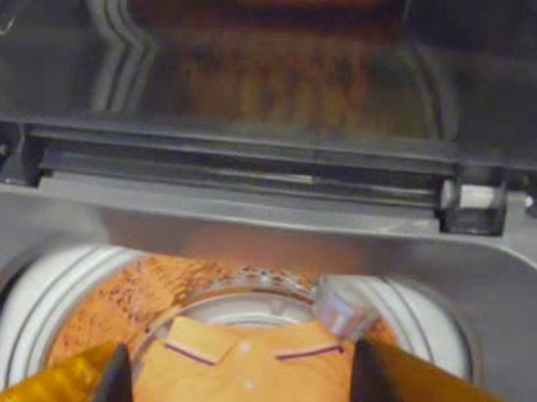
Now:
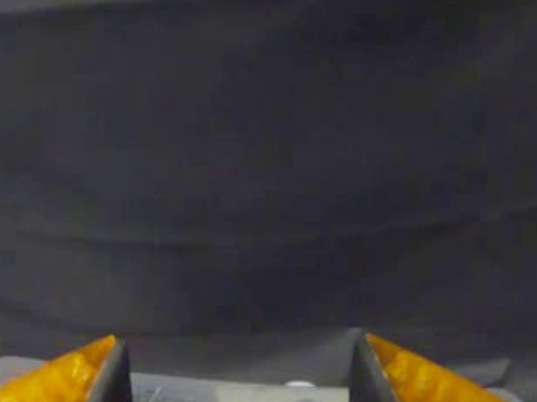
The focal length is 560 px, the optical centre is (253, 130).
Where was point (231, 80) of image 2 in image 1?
out of view
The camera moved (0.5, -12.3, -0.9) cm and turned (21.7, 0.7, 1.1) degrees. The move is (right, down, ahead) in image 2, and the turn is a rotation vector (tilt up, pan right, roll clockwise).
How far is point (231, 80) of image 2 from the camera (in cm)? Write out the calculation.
In image 1: out of view, so can't triangulate
Estimated depth ≈ 44.8 cm
